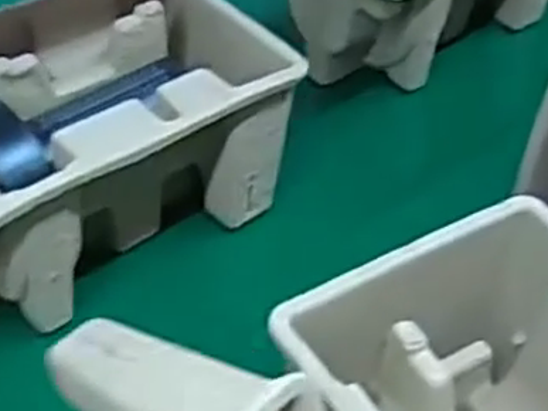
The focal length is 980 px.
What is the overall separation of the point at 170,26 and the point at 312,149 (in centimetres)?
14.7

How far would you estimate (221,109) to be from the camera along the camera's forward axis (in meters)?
0.49

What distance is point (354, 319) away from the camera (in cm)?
39.7

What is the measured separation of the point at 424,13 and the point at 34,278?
30.9cm

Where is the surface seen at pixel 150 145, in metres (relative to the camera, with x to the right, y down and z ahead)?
(-0.059, -0.029, 0.469)

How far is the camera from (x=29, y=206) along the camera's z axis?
0.43m

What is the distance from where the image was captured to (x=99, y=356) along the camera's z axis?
342 millimetres

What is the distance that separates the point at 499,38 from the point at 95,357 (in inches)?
19.68

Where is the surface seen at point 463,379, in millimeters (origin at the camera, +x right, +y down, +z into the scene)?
(87, 79, 449)

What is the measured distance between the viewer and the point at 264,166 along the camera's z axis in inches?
21.69

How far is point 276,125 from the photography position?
1.756 ft

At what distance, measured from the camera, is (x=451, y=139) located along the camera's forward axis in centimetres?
71.8

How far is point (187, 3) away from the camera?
1.880 ft

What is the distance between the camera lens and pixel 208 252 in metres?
0.65

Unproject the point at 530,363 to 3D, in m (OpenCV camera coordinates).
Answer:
(0.111, 0.068, 0.425)

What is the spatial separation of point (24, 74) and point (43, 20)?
0.178 ft
